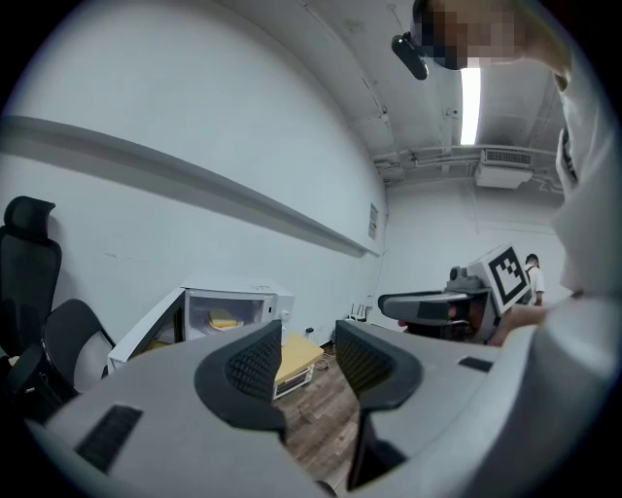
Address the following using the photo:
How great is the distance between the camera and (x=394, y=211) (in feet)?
9.533

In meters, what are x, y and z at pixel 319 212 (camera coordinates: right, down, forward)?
(0.063, -0.313, 1.262)

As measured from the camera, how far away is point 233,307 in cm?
71.1

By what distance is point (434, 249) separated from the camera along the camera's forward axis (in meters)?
2.240

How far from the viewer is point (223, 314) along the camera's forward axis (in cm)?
59.9

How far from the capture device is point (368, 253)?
8.476 feet

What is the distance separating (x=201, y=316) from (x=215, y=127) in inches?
37.58

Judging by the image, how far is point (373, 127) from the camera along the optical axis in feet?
5.678

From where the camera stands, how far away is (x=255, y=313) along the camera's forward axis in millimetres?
634

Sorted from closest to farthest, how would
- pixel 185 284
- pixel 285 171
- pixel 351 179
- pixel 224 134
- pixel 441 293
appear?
pixel 441 293 → pixel 185 284 → pixel 224 134 → pixel 285 171 → pixel 351 179

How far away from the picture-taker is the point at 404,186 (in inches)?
111.41

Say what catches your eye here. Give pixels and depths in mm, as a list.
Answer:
- microwave [232,310]: 702 mm

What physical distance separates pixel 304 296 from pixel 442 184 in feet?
11.058

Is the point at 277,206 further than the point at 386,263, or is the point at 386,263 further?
the point at 386,263

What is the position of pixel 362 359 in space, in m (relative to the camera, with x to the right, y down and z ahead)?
(0.032, 0.071, 0.078)

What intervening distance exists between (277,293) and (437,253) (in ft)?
9.531

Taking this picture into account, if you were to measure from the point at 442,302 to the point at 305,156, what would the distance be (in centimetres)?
128.1

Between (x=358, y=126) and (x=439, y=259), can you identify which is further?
(x=439, y=259)
